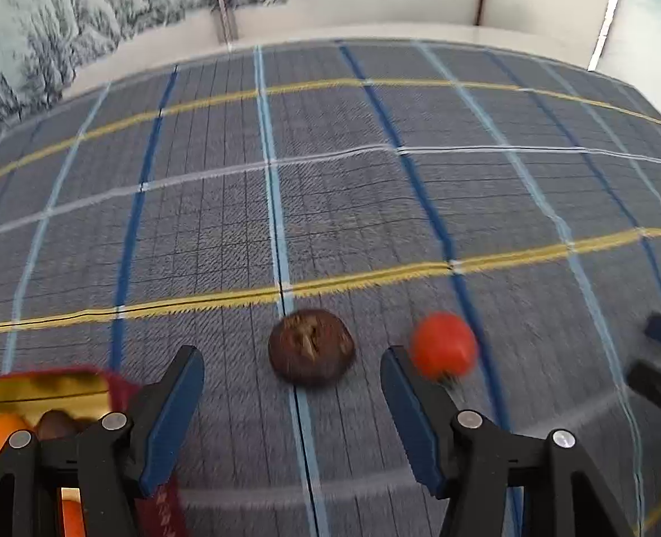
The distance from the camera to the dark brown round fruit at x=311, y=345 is 154 millimetres.
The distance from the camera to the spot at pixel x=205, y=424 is 156 millimetres.
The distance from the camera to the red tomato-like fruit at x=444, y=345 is 153 millimetres.
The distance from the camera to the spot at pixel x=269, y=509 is 135 millimetres.
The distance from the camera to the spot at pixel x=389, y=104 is 292 millimetres.
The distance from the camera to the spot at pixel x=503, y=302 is 193 millimetres.
